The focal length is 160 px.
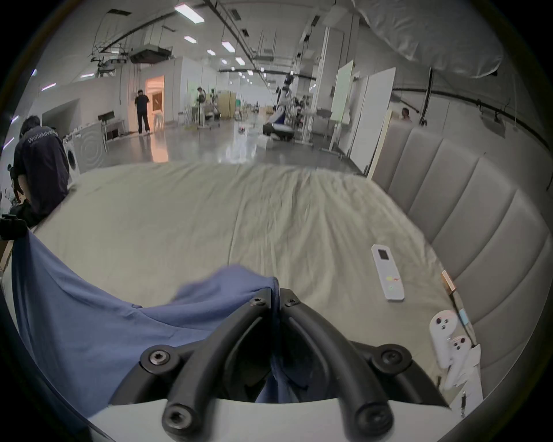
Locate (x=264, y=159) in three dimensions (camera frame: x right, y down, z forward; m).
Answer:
(-0.176, -0.896, 2.262)

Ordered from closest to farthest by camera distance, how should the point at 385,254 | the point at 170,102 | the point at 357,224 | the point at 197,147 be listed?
the point at 385,254 < the point at 357,224 < the point at 197,147 < the point at 170,102

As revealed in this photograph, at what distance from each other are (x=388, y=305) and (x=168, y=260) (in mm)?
442

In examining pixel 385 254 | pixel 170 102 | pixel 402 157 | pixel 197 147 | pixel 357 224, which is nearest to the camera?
pixel 385 254

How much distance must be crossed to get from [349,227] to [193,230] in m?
0.396

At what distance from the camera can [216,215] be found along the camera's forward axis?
0.394 m

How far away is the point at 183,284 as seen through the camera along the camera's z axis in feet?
0.792

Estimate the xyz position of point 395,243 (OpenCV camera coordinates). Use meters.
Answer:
(0.336, 0.063, 0.384)

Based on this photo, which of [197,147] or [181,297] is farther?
[197,147]

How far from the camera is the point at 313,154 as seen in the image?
9.438ft

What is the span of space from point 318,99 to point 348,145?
8.299 feet

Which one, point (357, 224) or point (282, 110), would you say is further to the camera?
point (282, 110)

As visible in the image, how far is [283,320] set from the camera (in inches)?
3.14

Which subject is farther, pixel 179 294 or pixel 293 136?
pixel 293 136

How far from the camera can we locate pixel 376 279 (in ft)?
0.960

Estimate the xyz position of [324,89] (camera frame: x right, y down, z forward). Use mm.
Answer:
(1488, -4140, 3896)

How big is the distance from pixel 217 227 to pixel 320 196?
0.343 metres

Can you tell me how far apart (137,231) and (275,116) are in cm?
376.2

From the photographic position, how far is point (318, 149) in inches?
129.00

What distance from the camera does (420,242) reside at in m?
0.385

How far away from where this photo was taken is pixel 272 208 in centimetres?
44.6

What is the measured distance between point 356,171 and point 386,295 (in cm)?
267.5

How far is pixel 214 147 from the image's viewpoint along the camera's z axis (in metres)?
2.696
